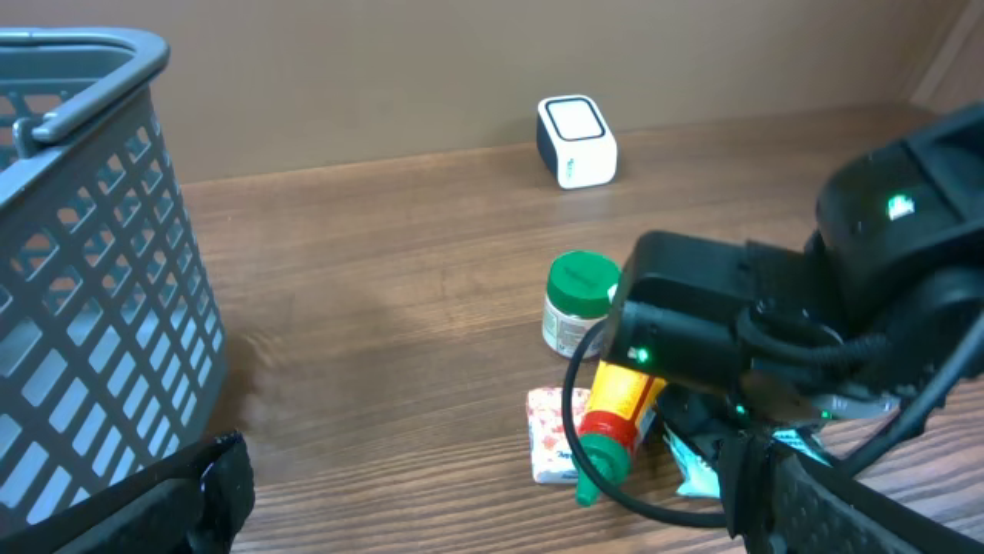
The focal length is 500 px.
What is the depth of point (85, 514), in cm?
6.2
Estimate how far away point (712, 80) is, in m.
0.827
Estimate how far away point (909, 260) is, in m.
0.168
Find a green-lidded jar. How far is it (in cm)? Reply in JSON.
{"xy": [586, 274], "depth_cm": 44.8}
